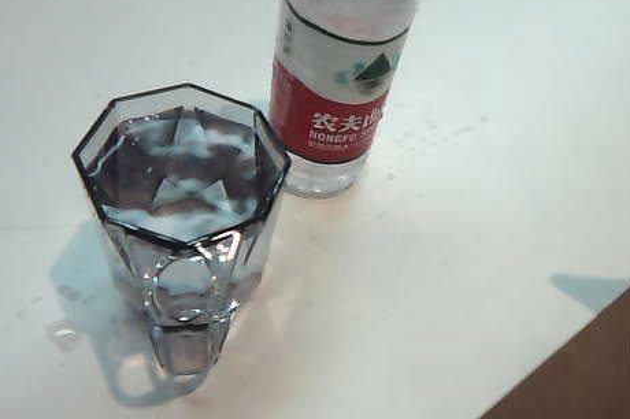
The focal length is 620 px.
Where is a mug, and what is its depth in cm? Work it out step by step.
Position in the image: (181, 215)
Edge pixels: (111, 259), (277, 199)
Apparent size = sqrt((277 - 111)^2 + (259 - 199)^2) = 177 px
Real size ≈ 7.1 cm
Distance from the camera = focal length * real size / apparent size = 620 * 7.1 / 177 = 24.9 cm
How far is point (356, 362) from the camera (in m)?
0.336
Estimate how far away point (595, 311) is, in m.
0.394
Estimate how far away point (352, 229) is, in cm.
38.1
